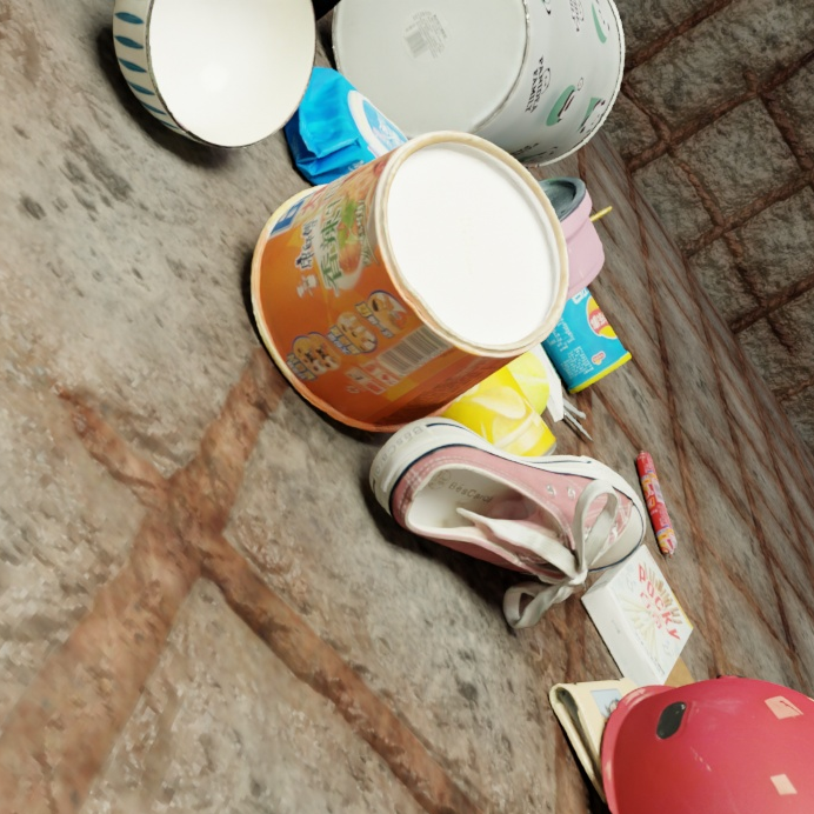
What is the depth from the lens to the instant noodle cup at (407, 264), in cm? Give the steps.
Edge pixels: (266, 347), (553, 210)
True span parallel to the image plane: about 17.2 cm
Span in the image = sqrt((553 - 266)^2 + (347 - 210)^2) = 318 px
Focal length: about 1080 px
Depth = focal length * true span / span in the image = 1080 * 17.2 / 318 = 58.4 cm
